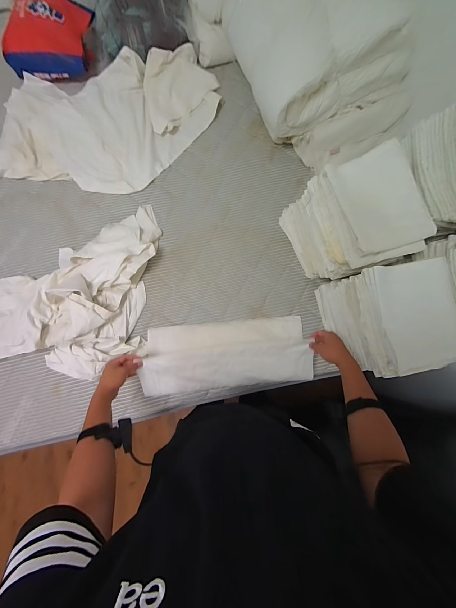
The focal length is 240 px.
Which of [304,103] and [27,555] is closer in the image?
[27,555]

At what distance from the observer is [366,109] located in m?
0.837

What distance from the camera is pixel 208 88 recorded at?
39.86 inches

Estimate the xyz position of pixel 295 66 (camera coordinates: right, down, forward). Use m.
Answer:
(0.192, -0.677, 0.694)

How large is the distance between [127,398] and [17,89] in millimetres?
1292

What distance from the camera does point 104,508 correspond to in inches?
16.35

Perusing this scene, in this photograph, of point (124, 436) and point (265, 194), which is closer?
point (124, 436)

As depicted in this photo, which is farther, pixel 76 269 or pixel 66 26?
pixel 66 26

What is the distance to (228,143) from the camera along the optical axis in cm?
99.7

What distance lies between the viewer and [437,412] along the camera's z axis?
3.247 feet

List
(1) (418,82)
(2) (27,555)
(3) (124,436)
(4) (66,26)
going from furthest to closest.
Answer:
(4) (66,26) → (1) (418,82) → (3) (124,436) → (2) (27,555)

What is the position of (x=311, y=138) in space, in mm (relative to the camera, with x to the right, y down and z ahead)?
(306, -603, 889)

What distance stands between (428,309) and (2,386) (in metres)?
1.279

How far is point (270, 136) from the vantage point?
98.0 centimetres

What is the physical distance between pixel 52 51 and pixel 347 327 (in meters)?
1.483

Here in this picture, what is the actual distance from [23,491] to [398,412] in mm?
1974

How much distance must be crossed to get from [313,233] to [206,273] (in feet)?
1.317

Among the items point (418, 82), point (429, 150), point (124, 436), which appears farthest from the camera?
point (418, 82)

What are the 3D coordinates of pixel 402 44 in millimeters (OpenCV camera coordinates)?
(499, -741, 695)

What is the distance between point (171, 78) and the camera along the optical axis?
1002mm

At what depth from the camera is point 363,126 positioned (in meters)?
0.850

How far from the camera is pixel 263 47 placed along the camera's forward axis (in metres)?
0.754

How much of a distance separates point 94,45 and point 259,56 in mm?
725
